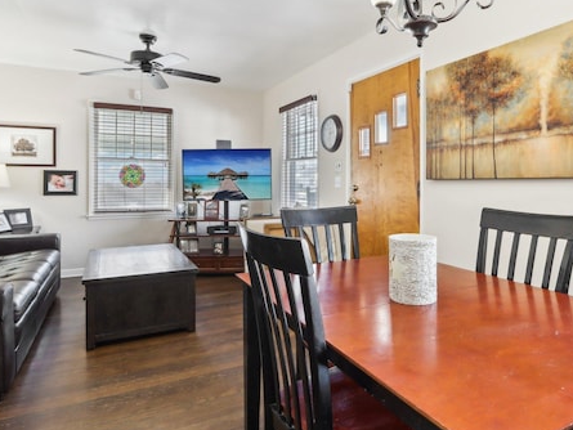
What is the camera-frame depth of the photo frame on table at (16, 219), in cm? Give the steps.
Edges: (2, 212), (31, 212)
Physical size across the view: about 31.9 cm
Apparent size = 31 - 2 = 29 px
Focal length: about 380 px
Distance from the camera = focal length * physical size / apparent size = 380 * 31.9 / 29 = 418.0 cm
